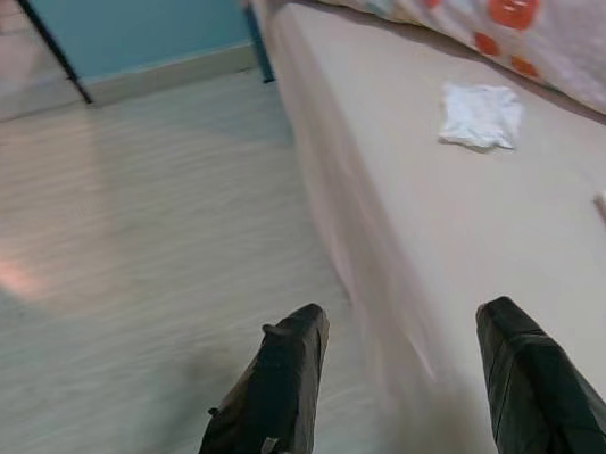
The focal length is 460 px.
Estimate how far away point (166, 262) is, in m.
0.89
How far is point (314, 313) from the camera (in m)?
0.10
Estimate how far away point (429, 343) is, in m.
0.33
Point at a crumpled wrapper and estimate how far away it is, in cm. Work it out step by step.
Location: (479, 116)
Endpoints: (443, 113), (521, 120)
Apparent size = sqrt((521 - 443)^2 + (120 - 113)^2) = 78 px
Real size ≈ 6.9 cm
Distance from the camera = focal length * real size / apparent size = 460 * 6.9 / 78 = 40.7 cm
